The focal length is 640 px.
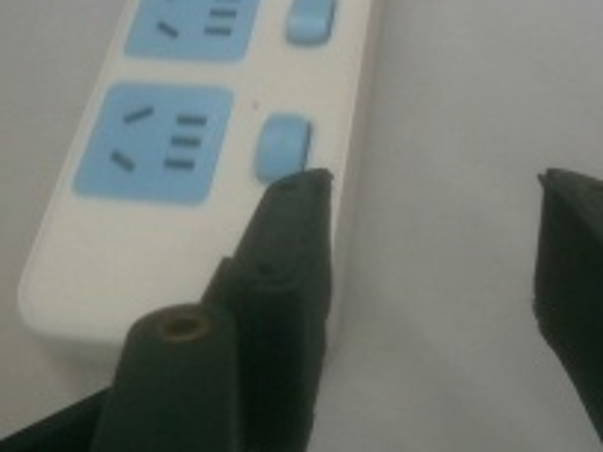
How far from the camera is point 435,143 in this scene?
0.614 ft

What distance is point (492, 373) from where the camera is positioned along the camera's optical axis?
159mm

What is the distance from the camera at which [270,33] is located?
0.575 ft

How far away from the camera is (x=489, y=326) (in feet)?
0.536

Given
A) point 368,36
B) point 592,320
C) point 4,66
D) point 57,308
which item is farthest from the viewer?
point 4,66

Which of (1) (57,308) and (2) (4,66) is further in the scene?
(2) (4,66)

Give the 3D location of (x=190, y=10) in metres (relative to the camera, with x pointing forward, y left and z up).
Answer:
(0.183, 0.031, 0.061)

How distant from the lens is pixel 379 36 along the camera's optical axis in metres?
0.206

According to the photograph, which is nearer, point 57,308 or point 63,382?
point 57,308

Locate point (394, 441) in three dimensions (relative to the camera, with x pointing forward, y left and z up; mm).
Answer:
(156, -23, -51)

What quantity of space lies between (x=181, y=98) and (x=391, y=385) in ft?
0.298

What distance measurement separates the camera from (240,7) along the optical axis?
0.593 feet

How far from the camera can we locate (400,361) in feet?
0.536

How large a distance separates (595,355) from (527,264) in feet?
0.306

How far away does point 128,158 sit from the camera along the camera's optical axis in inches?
6.49

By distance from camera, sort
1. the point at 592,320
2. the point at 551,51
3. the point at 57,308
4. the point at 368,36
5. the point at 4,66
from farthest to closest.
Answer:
1. the point at 4,66
2. the point at 551,51
3. the point at 368,36
4. the point at 57,308
5. the point at 592,320

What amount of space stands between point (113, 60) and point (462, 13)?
11.1 cm

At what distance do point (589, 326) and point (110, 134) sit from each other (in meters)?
0.128

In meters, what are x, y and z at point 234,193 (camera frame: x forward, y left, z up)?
(0.156, 0.015, 0.008)

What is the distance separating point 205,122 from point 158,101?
0.049 feet

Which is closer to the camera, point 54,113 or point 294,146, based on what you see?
point 294,146

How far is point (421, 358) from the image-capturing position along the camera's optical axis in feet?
0.534

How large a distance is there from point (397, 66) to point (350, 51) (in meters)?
0.036
